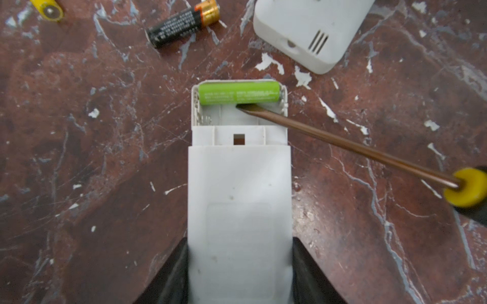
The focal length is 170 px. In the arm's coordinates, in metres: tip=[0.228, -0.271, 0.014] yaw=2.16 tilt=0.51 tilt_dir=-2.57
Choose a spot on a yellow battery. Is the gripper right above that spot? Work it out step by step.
Yellow battery: at (49, 10)
Where the gripper would land: (241, 250)
Gap right in the image ≈ -0.109 m
Gap up in the image ≈ 0.128 m
Image right, in the arm's axes = (cos(yaw), sin(yaw)) = (cos(2.16), sin(2.16)) = (-0.556, 0.831)
Image up, in the arm's axes = (-sin(yaw), cos(yaw)) = (-0.831, -0.556)
Move = gap right * image right + gap up * image up = -0.109 * (-0.556, 0.831) + 0.128 * (-0.831, -0.556) = (-0.046, -0.162) m
Target = tip + move = (0.228, -0.271) + (-0.046, -0.162) = (0.182, -0.433) m
Length of the move = sqrt((-0.046)^2 + (-0.162)^2) = 0.168 m
Lined up (within 0.02 m)? 0.168 >= 0.02, so no
